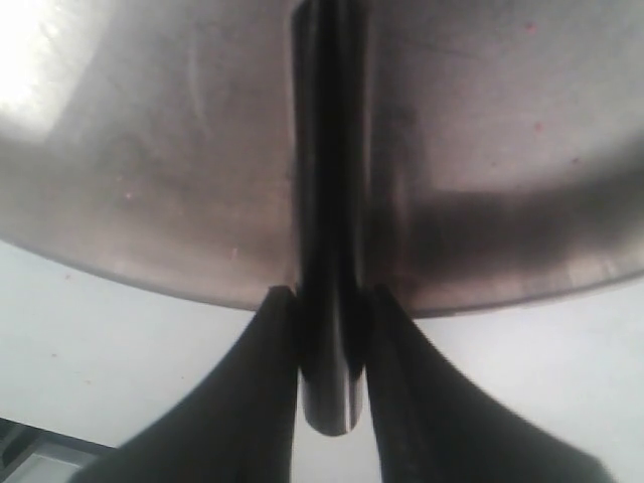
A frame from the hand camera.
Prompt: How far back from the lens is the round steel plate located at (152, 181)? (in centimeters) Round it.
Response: Approximately 13 cm

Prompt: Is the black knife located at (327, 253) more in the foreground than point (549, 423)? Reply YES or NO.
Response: YES

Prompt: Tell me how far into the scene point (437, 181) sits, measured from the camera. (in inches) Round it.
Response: Approximately 5 in

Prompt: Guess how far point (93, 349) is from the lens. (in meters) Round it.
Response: Approximately 0.19 m

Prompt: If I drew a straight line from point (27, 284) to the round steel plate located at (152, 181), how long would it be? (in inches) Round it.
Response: Approximately 3 in

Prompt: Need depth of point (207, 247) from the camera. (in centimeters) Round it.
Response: Approximately 14 cm

